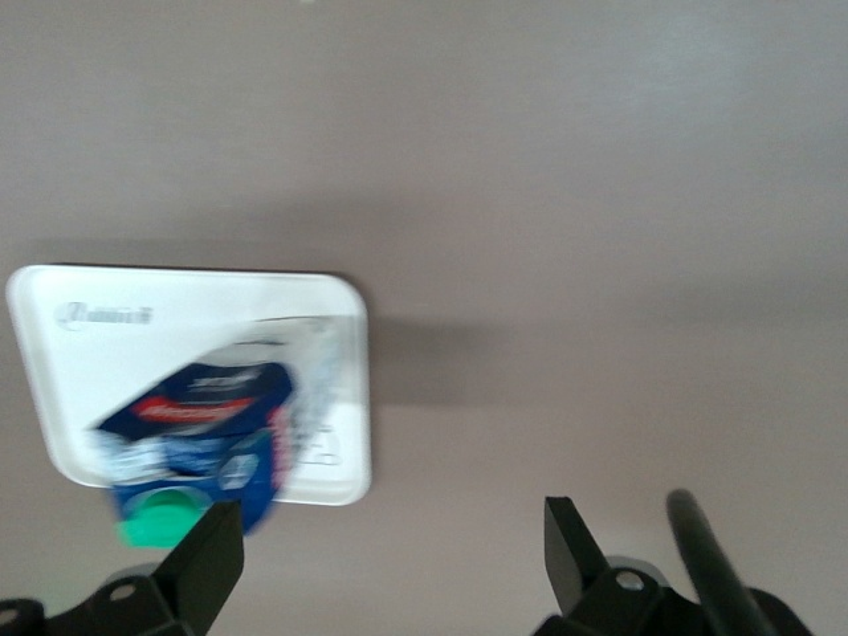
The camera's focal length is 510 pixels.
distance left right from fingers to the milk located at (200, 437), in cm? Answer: left 9.6
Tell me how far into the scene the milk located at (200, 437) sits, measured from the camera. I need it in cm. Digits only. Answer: 24.2
